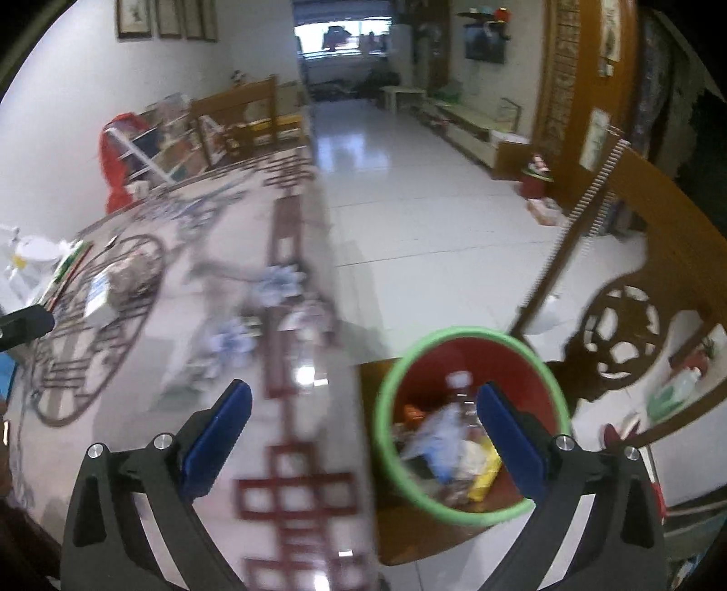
Of point (176, 386) and point (312, 76), the camera is farther from point (312, 76).
The estimated depth of point (530, 451) from the camera is 6.4 cm.
Point (450, 240) has a depth from the camera of 153.0 cm.
The estimated depth of point (250, 291) from the camera is 31.4 cm.
Ranking point (483, 363) and point (530, 126) by depth, the farther comes out as point (530, 126).
